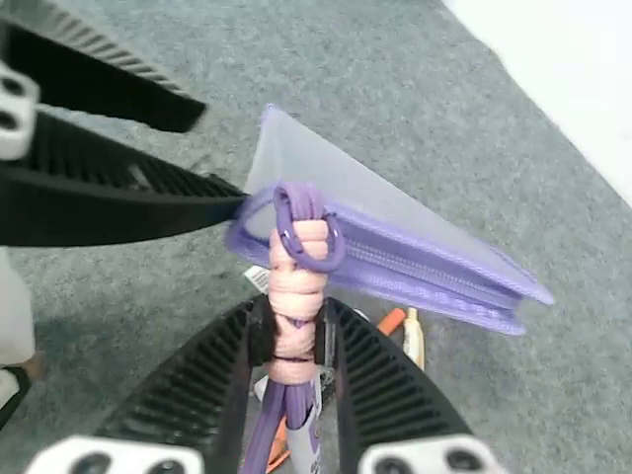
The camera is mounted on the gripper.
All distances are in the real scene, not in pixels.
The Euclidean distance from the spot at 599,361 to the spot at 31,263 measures 39.4 cm.
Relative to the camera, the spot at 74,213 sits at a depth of 10.3 cm.
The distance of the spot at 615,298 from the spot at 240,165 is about 32.3 cm.
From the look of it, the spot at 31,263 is 26.9 cm from the camera.
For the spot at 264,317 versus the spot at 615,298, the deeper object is the spot at 615,298.
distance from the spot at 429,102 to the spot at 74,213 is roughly 38.9 cm
